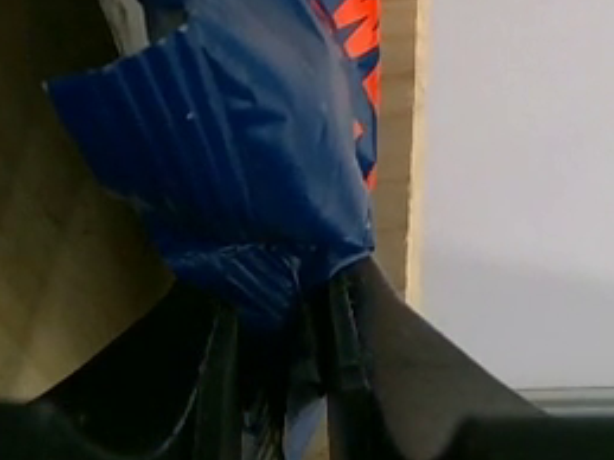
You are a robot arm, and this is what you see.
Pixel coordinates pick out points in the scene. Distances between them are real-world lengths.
Straight-line distance, the point at [46, 349] to the point at [520, 8]: 40.9 cm.
The depth at the point at [46, 349] is 15.5 cm.
The point at [261, 309] is at a depth of 11.6 cm.
The estimated distance from the point at [302, 285] to the point at [297, 3] is 3.5 cm.
The real-world distance between the point at [261, 309] and the point at [190, 342] is approximately 1.9 cm.
